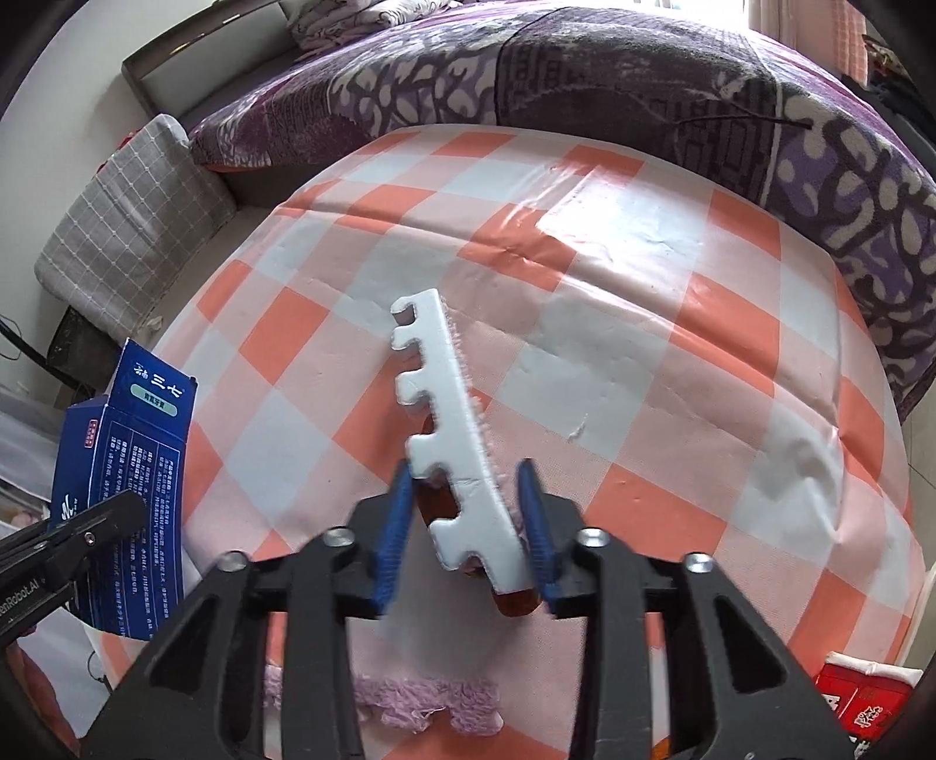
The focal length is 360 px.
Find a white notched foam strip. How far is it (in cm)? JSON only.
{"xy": [482, 531], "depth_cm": 9.7}
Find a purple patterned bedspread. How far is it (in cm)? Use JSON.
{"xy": [667, 109], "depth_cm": 19.8}
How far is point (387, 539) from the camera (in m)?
0.08
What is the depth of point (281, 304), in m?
0.22
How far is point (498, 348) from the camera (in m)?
0.16
